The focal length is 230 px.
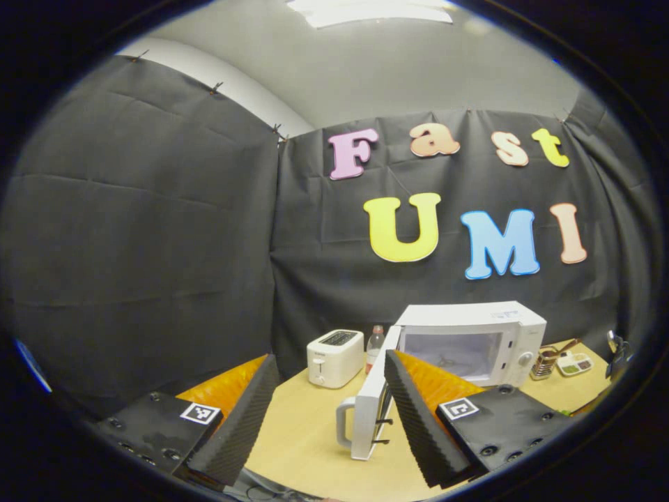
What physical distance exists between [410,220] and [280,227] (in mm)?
658

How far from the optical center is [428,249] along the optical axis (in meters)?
0.875

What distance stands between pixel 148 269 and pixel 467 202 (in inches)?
51.08

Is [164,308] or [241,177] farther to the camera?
[241,177]

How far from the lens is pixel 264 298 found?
101.0cm

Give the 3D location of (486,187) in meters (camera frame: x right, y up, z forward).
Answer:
(0.705, 0.334, 0.819)

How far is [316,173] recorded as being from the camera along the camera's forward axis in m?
1.180

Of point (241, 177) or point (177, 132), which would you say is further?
point (241, 177)

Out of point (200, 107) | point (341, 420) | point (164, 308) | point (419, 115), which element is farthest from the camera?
point (419, 115)

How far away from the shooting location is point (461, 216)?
85.1 centimetres

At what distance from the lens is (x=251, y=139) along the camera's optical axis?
1046 millimetres

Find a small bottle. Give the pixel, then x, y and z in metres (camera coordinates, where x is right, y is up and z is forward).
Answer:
[375,341], at (0.134, -0.334, 0.661)

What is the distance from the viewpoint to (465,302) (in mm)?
806

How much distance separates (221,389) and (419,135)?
1.304 meters

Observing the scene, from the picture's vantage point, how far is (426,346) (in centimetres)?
57.3

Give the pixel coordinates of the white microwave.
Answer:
[471, 338]

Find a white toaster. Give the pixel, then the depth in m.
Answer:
[335, 357], 0.591 m

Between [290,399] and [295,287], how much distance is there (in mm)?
639

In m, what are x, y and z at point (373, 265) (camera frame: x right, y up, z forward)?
(0.168, -0.070, 0.956)

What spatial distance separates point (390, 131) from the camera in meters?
1.057
